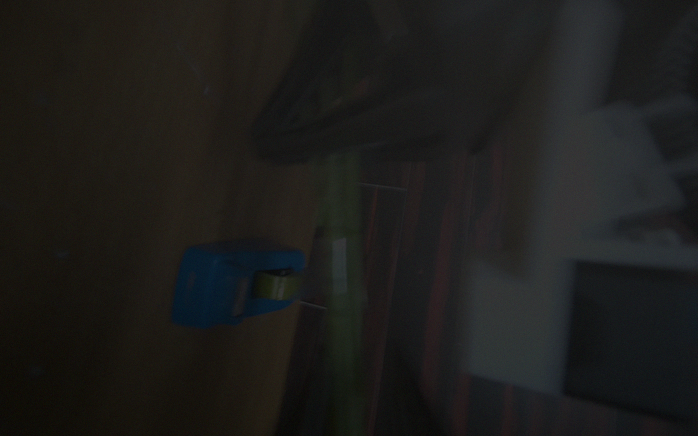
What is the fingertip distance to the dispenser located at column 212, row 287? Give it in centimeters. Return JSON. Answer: {"result_cm": 12.4}
